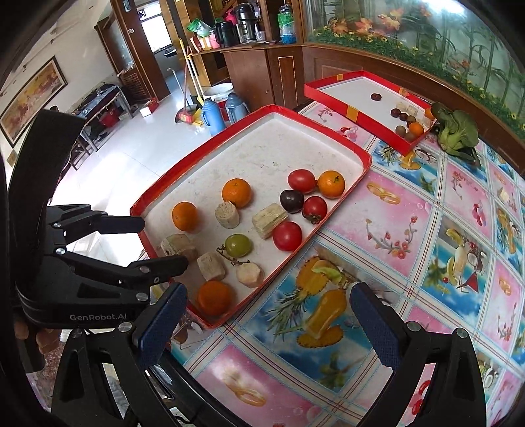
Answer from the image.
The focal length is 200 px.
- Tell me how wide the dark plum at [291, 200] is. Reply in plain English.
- The span of the dark plum at [291, 200] from edge to edge is 0.027 metres.
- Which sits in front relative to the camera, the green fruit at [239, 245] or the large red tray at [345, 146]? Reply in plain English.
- Of the green fruit at [239, 245] and the large red tray at [345, 146], the shallower in depth is the green fruit.
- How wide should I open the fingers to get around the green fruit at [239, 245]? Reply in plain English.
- The true width of the green fruit at [239, 245] is 0.031 metres.
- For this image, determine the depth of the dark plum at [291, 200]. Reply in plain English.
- The dark plum at [291, 200] is at a depth of 0.229 metres.
